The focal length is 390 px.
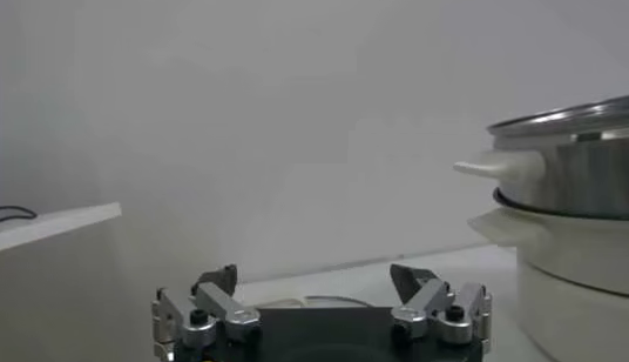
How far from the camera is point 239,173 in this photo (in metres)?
0.720

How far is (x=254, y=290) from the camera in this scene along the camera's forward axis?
2.215ft

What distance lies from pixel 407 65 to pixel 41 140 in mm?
718

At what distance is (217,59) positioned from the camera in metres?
0.695

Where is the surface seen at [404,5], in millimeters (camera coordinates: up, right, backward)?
(300, 153, -666)

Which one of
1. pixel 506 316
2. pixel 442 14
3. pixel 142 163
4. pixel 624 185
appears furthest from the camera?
pixel 142 163

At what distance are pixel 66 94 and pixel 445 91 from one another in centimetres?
71.0

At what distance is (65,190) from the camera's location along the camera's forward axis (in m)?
0.746

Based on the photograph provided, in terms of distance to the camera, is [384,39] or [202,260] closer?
[384,39]

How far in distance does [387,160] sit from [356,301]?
263 millimetres

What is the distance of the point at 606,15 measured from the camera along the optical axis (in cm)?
65.2

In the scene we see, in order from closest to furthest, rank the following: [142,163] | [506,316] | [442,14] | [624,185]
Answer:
[624,185] < [506,316] < [442,14] < [142,163]

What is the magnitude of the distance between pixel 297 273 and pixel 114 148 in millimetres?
429

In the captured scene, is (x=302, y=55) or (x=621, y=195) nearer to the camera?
(x=621, y=195)

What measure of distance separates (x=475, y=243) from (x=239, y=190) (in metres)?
0.440

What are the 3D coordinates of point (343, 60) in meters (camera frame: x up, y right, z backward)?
(0.212, 0.050, -0.684)

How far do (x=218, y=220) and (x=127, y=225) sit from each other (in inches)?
7.48

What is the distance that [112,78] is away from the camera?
71.0 centimetres

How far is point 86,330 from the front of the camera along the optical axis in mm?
789

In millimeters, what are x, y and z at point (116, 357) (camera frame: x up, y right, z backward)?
(-375, -421, -793)

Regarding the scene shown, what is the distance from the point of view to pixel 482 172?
0.324 m

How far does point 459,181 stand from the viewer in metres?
0.697

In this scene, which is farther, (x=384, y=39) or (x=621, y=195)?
(x=384, y=39)
